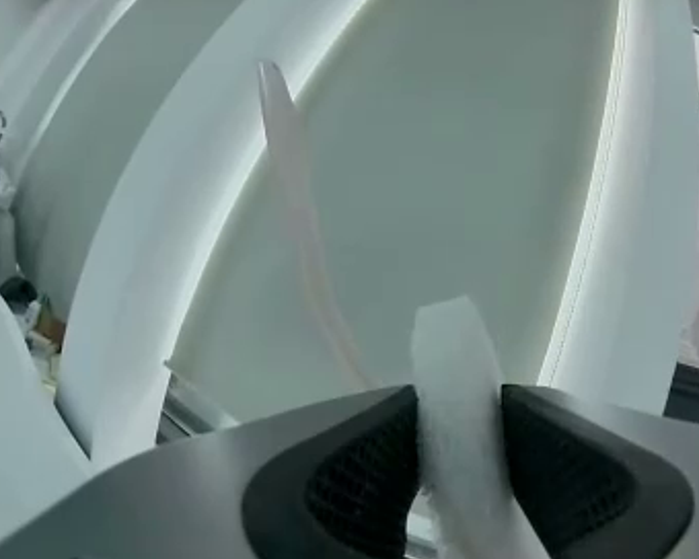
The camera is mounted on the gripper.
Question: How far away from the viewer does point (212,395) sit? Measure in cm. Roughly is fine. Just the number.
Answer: 73

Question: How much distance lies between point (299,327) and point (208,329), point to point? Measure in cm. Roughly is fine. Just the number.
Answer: 24

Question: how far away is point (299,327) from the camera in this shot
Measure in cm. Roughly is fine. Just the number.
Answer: 66

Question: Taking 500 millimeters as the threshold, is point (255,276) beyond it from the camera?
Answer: Yes

